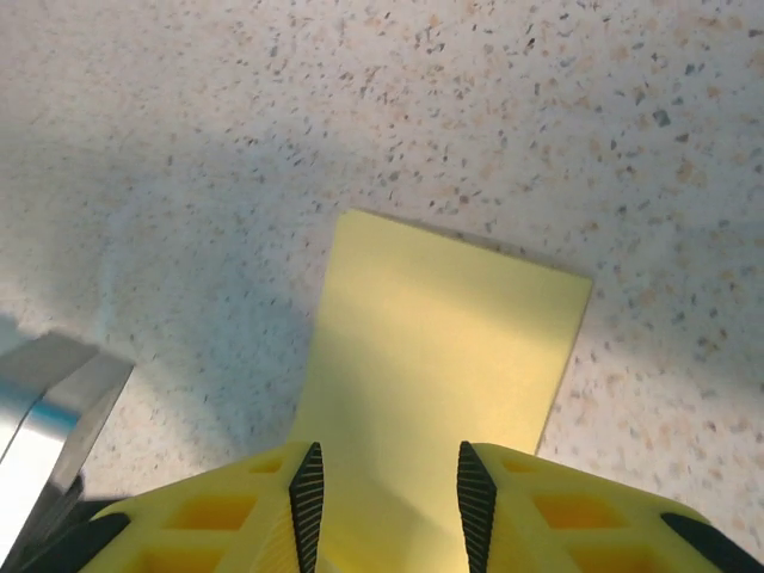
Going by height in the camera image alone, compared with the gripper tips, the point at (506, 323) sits higher.
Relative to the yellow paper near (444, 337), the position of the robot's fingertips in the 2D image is lower.
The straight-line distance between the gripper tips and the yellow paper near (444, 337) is 2.8 in.
